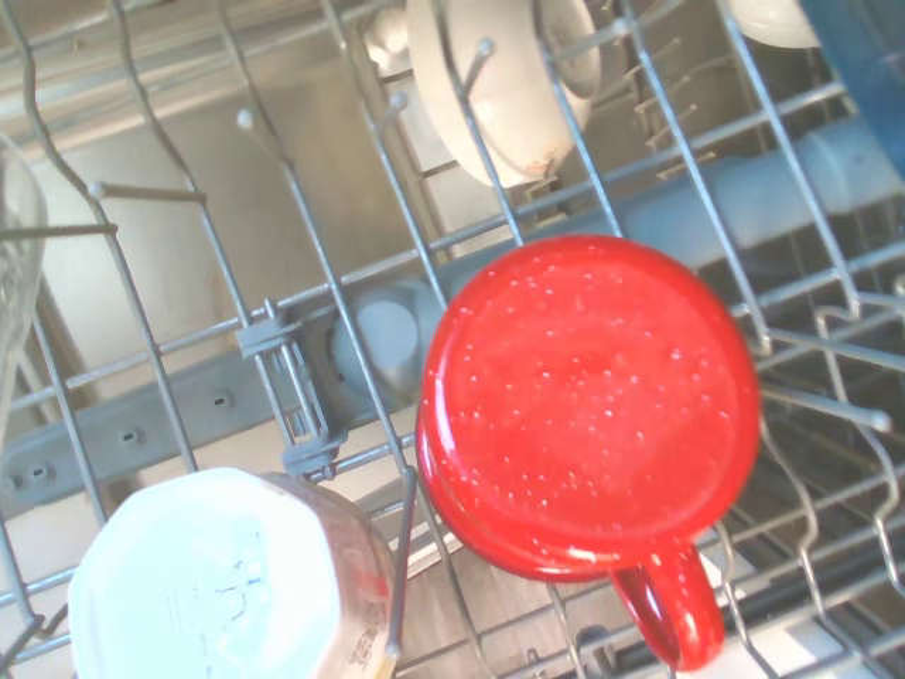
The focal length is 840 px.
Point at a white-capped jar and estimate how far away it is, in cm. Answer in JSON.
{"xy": [225, 587], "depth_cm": 18.9}
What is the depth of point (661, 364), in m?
0.194
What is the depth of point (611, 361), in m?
0.195
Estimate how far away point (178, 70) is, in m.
0.556
